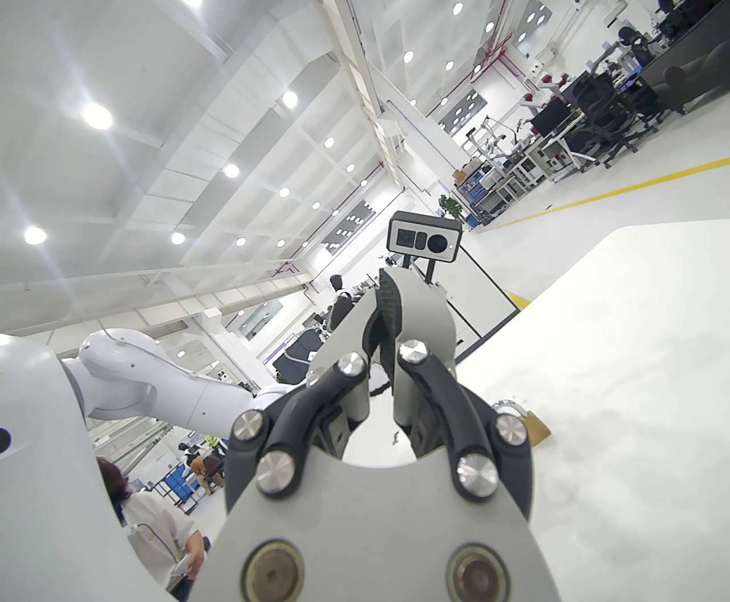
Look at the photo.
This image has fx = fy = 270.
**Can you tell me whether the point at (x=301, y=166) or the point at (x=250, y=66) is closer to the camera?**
The point at (x=250, y=66).

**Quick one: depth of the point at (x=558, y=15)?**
5.10 m.

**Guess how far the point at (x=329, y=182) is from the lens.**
6.34 m.

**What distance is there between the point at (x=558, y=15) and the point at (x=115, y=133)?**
8.02 m.

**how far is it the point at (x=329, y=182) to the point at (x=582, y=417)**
6.67 m.

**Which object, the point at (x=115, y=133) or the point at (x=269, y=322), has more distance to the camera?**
The point at (x=269, y=322).

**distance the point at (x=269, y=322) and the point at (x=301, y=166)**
3.55 m.

